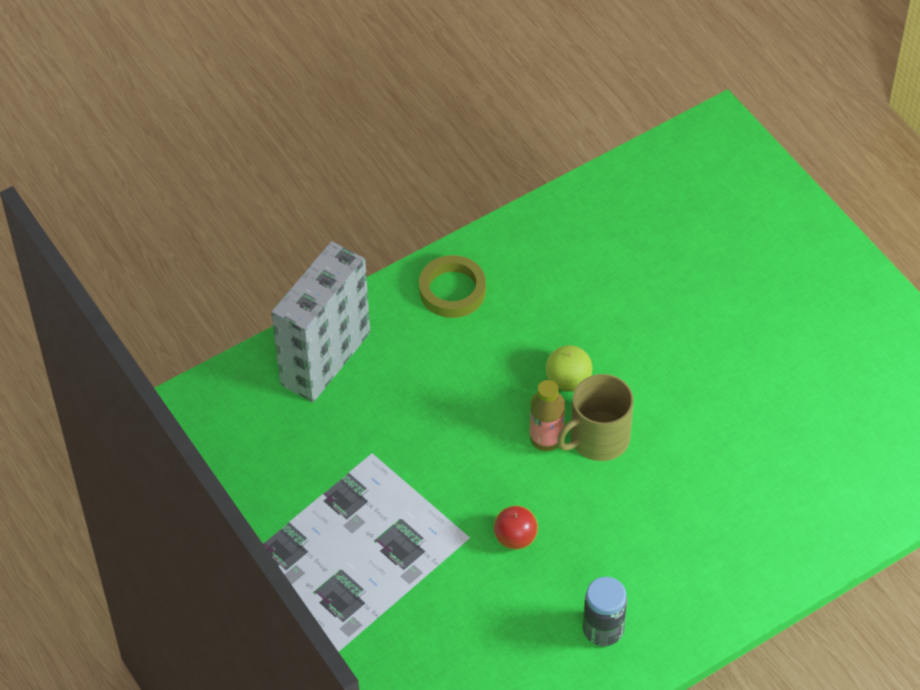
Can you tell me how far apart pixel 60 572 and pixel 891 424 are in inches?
62.71

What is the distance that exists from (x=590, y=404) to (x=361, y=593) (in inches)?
18.23

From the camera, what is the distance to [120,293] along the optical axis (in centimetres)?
484.4

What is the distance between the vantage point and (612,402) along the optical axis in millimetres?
3740

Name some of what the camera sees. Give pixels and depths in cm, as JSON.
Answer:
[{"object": "box", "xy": [321, 321], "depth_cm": 366.6}]

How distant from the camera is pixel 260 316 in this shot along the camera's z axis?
4809 millimetres

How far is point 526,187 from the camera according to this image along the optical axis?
498.7 cm

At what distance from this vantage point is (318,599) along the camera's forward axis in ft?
11.77

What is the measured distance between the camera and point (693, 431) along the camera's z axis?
147.65 inches

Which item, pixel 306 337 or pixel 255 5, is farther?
pixel 255 5

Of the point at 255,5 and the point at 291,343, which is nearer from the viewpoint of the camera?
the point at 291,343

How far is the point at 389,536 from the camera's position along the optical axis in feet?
11.97

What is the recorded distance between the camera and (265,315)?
481.0 centimetres

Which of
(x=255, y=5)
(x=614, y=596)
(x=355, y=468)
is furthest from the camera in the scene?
(x=255, y=5)

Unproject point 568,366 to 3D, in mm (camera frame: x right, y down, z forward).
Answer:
(165, 33, 3745)

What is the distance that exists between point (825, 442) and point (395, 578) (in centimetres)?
68.9

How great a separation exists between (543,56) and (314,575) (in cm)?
188.0

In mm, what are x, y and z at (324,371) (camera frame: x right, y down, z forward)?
(-207, 41, 3768)
